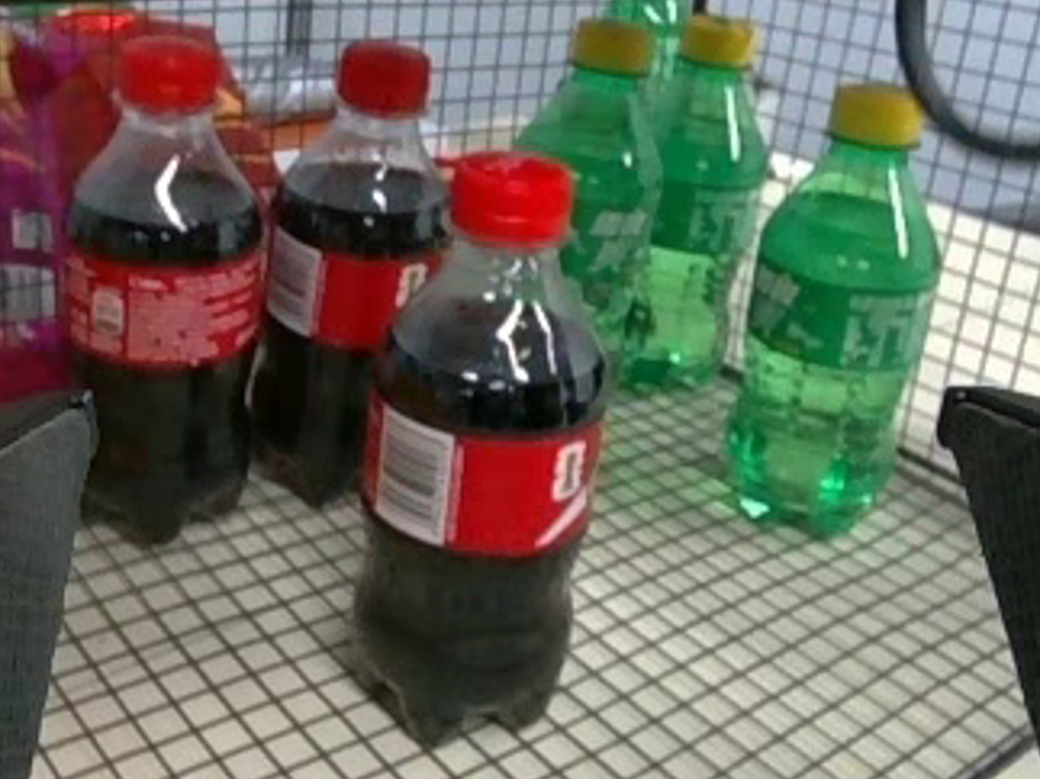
the cola bottle located at (487, 394) grip opening: 2.3 inches
the cola bottle located at (487, 394) maximum length: 6.2 inches
the cola bottle located at (487, 394) camera range: 12.3 inches
